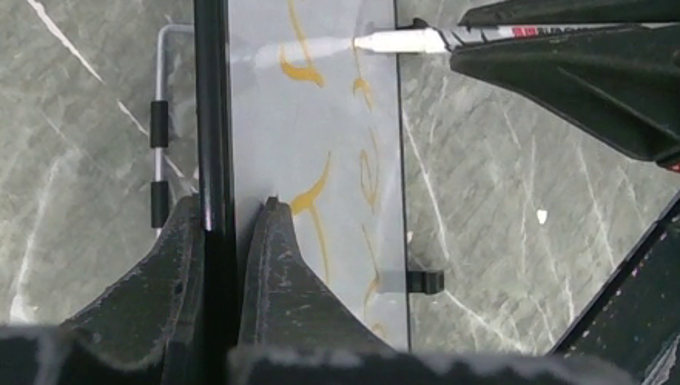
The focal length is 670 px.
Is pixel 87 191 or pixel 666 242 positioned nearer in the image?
pixel 87 191

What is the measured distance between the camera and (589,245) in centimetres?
50.0

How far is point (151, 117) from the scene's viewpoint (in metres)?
0.366

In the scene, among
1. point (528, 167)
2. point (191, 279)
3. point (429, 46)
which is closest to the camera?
point (191, 279)

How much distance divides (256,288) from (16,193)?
0.293 m

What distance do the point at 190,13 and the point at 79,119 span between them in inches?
3.51

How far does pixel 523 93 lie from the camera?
25.0cm

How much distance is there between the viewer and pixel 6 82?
0.334 meters

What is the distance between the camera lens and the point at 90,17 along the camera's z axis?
351 millimetres

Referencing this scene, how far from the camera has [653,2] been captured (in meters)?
0.215

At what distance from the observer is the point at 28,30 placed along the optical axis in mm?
338

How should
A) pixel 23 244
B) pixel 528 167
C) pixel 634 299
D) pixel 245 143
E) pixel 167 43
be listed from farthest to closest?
pixel 634 299, pixel 528 167, pixel 167 43, pixel 23 244, pixel 245 143

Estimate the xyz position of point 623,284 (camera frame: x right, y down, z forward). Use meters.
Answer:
(0.203, 0.065, 0.511)

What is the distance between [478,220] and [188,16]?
23.3 centimetres

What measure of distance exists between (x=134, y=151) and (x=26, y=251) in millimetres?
78

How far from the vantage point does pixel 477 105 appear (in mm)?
459

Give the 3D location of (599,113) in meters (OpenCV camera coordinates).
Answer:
(0.092, -0.029, 0.247)

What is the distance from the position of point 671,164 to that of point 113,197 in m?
0.267

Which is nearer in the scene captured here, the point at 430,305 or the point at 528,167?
the point at 430,305

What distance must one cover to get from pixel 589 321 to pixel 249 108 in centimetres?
42.1

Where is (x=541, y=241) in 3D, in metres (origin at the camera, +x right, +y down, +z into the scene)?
(0.138, 0.033, 0.483)

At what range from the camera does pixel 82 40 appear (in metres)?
0.350

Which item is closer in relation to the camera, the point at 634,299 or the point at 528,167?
the point at 528,167
